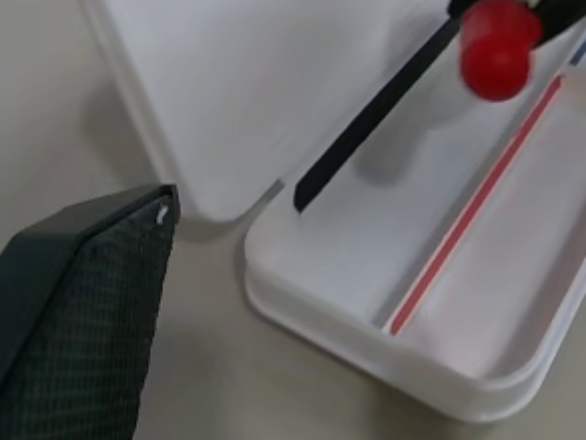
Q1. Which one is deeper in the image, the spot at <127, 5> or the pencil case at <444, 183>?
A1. Probably the pencil case at <444, 183>.

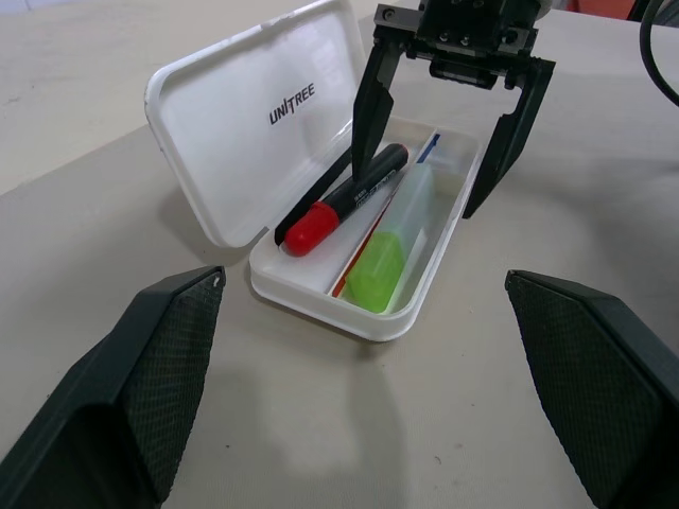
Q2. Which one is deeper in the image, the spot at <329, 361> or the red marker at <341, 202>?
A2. Probably the red marker at <341, 202>.

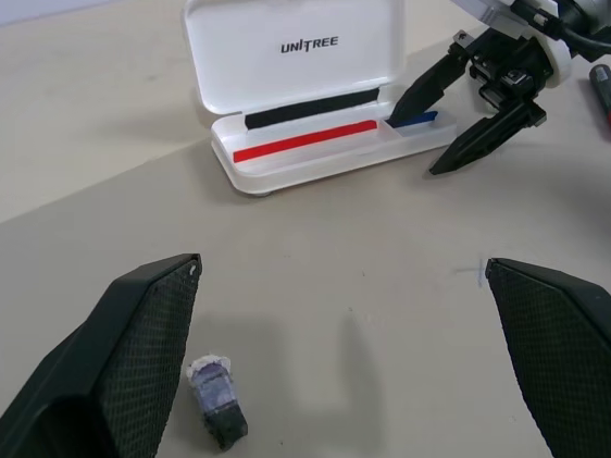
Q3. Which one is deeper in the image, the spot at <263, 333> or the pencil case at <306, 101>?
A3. Probably the pencil case at <306, 101>.

